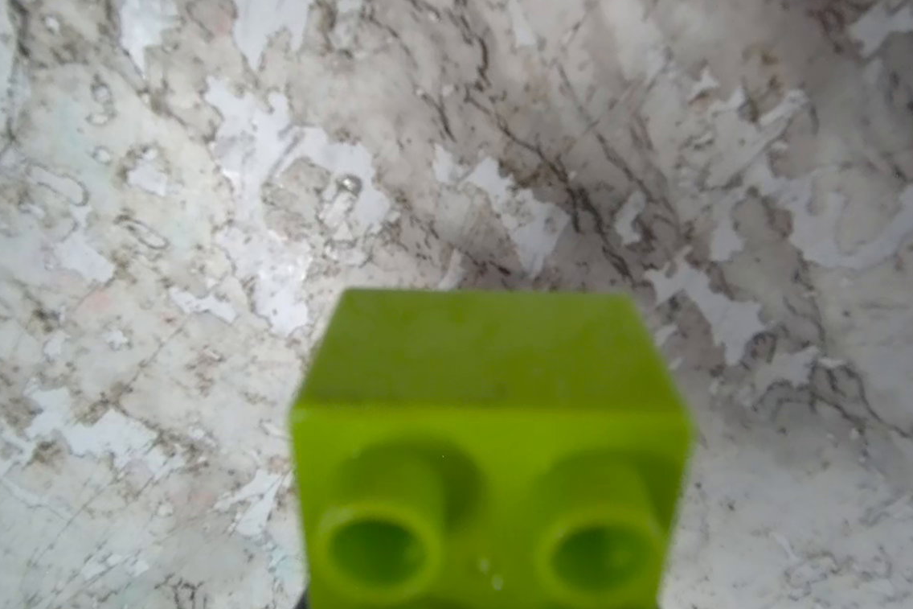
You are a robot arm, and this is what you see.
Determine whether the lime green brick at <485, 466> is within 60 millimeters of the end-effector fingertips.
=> yes
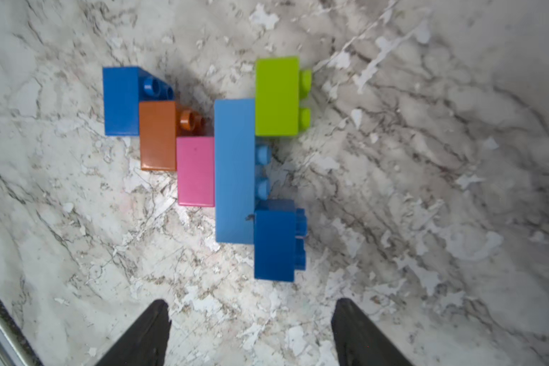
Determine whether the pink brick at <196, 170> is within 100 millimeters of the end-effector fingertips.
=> yes
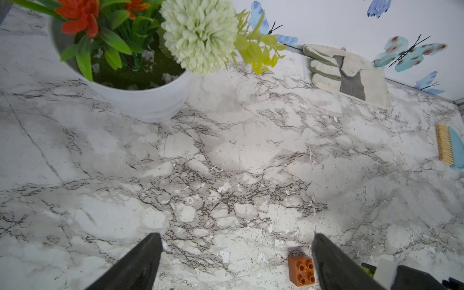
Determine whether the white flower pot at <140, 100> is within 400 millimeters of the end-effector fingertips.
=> yes
